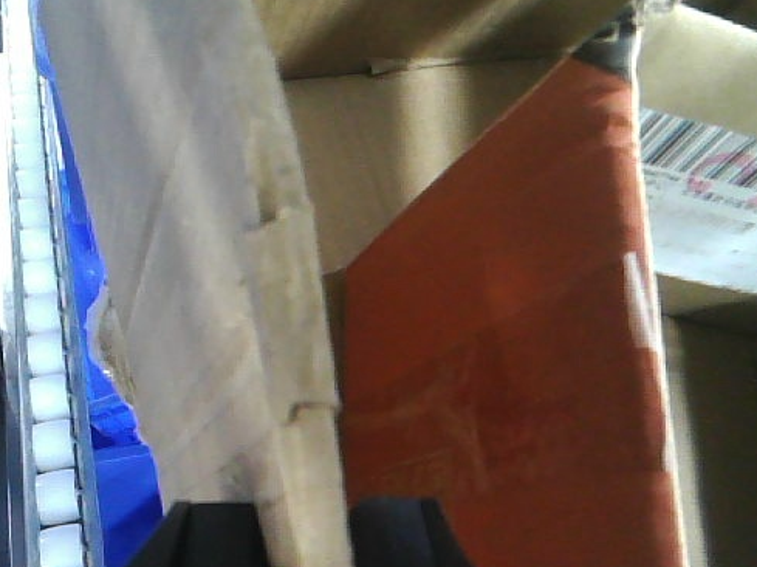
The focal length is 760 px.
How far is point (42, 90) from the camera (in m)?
0.632
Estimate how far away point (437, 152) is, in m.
0.348
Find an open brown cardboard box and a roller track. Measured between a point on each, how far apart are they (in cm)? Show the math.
Open brown cardboard box: at (203, 228), depth ~ 10.8 cm
Roller track: at (48, 384), depth ~ 46.6 cm
Offset across the image ~ 14.3 cm
Depth offset = 46.6 - 10.8 = 35.8 cm
Total distance = sqrt(offset across the image**2 + depth offset**2) = sqrt(14.3**2 + 35.8**2) = 38.6 cm
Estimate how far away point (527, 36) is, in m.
0.348
